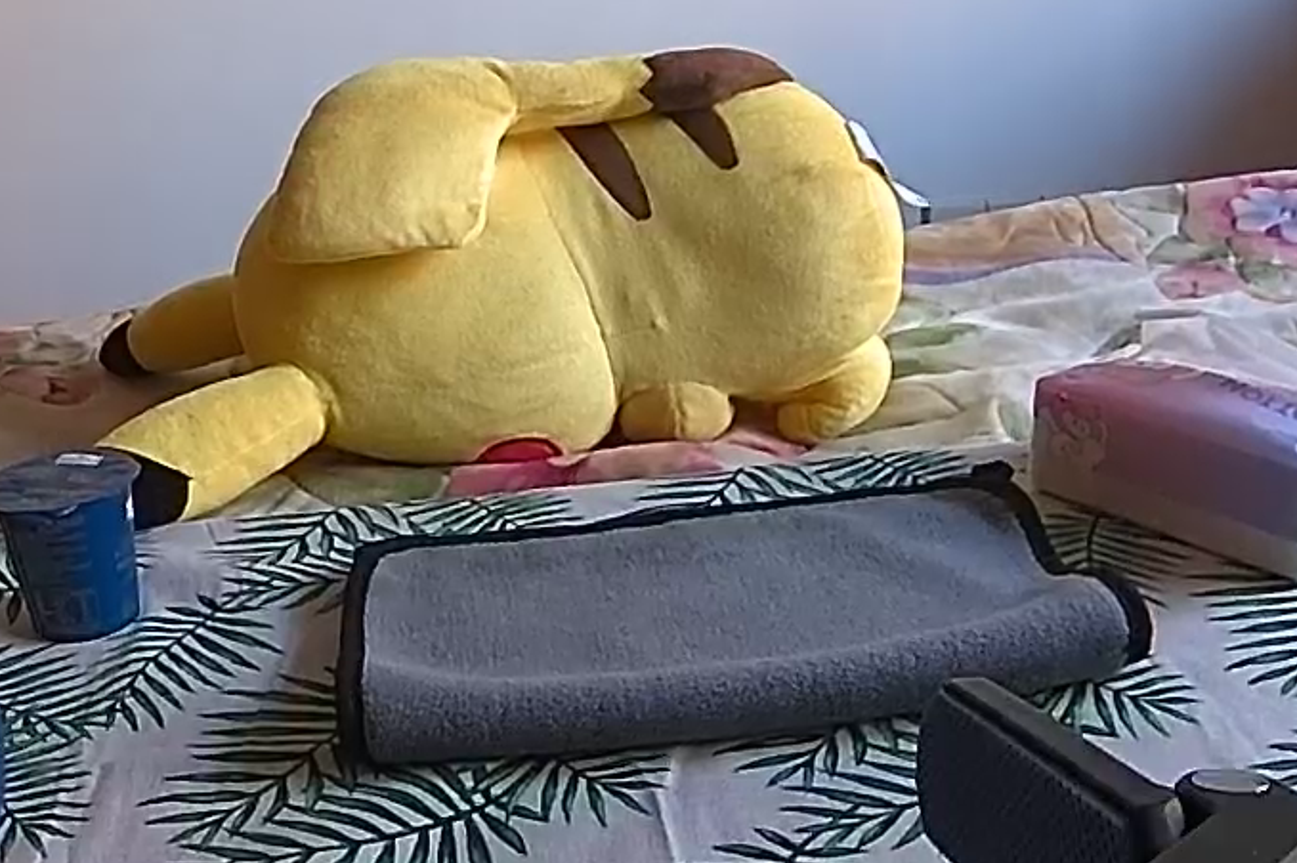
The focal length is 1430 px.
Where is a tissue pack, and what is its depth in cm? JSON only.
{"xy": [1213, 464], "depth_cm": 53.2}
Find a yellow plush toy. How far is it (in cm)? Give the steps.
Position in the image: (574, 273)
Edges: (229, 270), (907, 245)
Span in the image = √((907 − 229)² + (270 − 245)²) = 678 px
True span ≈ 37.3 cm
Depth = focal length × true span ÷ span in the image = 1430 × 37.3 ÷ 678 = 78.7 cm
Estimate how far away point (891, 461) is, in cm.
66.4
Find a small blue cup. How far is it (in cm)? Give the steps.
Position in the image: (71, 543)
Edges: (68, 453), (68, 640)
Span in the image = 640 − 453 = 187 px
True span ≈ 7.8 cm
Depth = focal length × true span ÷ span in the image = 1430 × 7.8 ÷ 187 = 59.6 cm
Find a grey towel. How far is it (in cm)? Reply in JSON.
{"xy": [726, 619], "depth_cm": 52.3}
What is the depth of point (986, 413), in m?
0.74
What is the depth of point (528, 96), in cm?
76.4
